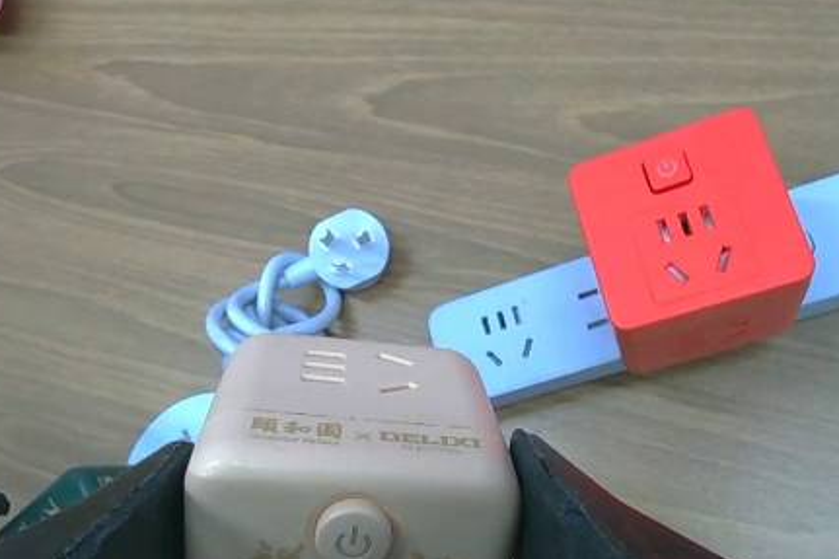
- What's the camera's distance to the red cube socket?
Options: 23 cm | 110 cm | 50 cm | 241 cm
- 23 cm
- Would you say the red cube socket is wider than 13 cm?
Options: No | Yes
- No
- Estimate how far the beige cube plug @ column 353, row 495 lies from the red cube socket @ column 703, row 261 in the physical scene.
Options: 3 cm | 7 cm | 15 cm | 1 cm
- 15 cm
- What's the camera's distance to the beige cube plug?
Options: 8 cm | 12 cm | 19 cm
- 12 cm
